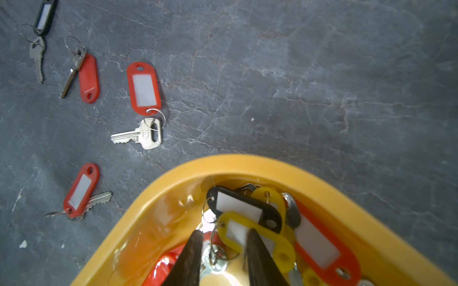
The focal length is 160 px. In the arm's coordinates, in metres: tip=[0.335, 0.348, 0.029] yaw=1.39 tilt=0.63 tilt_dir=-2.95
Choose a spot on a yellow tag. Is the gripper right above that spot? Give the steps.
Yellow tag: at (277, 247)
Spot straight below the gripper: (225, 233)
Error right in the picture: about 0.029 m
Error up in the picture: about -0.004 m
Picture right, in the arm's axes = (cos(yaw), sin(yaw)) = (cos(1.39), sin(1.39)) = (0.180, 0.984)
Picture up, in the arm's axes = (-sin(yaw), cos(yaw)) = (-0.984, 0.180)
Move = error right * picture right + error up * picture up = 0.029 * (0.180, 0.984) + (-0.004) * (-0.984, 0.180) = (0.009, 0.028) m
Goal = tip + move = (0.335, 0.348) + (0.009, 0.028) = (0.344, 0.376) m
Distance to move = sqrt(0.009^2 + 0.028^2) = 0.029 m
Lined up (within 0.02 m)? 0.029 >= 0.02, so no
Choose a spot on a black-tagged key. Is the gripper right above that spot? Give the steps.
Black-tagged key: at (44, 15)
Spot straight below the gripper: (225, 233)
Error right in the picture: about -0.222 m
Error up in the picture: about 0.195 m
Picture right, in the arm's axes = (cos(yaw), sin(yaw)) = (cos(1.39), sin(1.39)) = (0.180, 0.984)
Picture up, in the arm's axes = (-sin(yaw), cos(yaw)) = (-0.984, 0.180)
Move = error right * picture right + error up * picture up = -0.222 * (0.180, 0.984) + 0.195 * (-0.984, 0.180) = (-0.232, -0.183) m
Goal = tip + move = (0.335, 0.348) + (-0.232, -0.183) = (0.103, 0.165) m
Distance to move = sqrt((-0.232)^2 + (-0.183)^2) = 0.295 m
Lined up (within 0.02 m)? 0.295 >= 0.02, so no
